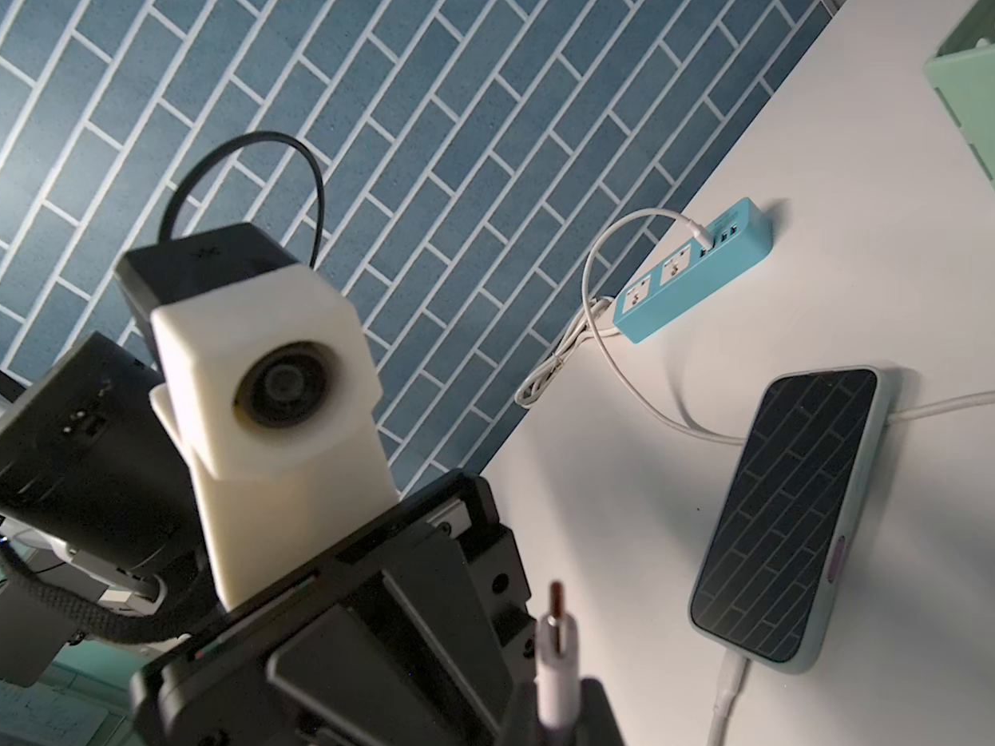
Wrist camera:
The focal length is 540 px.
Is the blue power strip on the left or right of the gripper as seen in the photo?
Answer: The blue power strip? right.
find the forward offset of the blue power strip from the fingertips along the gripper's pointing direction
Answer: Roughly 15.7 inches.
